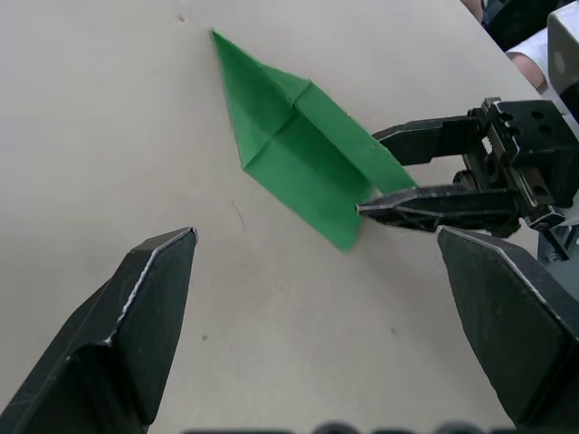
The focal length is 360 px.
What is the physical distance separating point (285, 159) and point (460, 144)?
0.11 m

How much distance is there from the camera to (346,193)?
23.0cm

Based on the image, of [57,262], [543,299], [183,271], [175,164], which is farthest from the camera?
[175,164]

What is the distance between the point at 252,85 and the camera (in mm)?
231

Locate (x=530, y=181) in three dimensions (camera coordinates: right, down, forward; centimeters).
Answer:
(11.5, -1.5, 16.8)

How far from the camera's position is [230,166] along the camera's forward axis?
19.7 cm

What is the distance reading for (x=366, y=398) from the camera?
0.572 feet

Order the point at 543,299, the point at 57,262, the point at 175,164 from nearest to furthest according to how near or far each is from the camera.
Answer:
1. the point at 543,299
2. the point at 57,262
3. the point at 175,164

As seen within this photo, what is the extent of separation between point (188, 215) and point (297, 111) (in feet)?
0.36

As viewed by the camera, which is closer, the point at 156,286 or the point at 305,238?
the point at 156,286

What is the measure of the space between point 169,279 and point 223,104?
158mm

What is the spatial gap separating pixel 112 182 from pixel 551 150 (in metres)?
0.20

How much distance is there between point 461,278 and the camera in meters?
0.09

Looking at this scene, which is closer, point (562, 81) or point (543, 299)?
point (543, 299)

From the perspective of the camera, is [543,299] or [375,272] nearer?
[543,299]

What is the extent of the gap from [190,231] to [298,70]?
204 millimetres

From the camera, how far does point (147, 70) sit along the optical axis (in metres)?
0.20

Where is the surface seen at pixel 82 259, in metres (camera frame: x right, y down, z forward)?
(-0.080, 0.018, 0.140)

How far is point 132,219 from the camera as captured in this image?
0.16 m

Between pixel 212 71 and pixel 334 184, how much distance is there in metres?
0.10

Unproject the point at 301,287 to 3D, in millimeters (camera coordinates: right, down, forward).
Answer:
(7, 38, 185)

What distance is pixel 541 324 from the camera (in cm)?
6.2

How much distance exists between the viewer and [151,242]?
8.6 cm
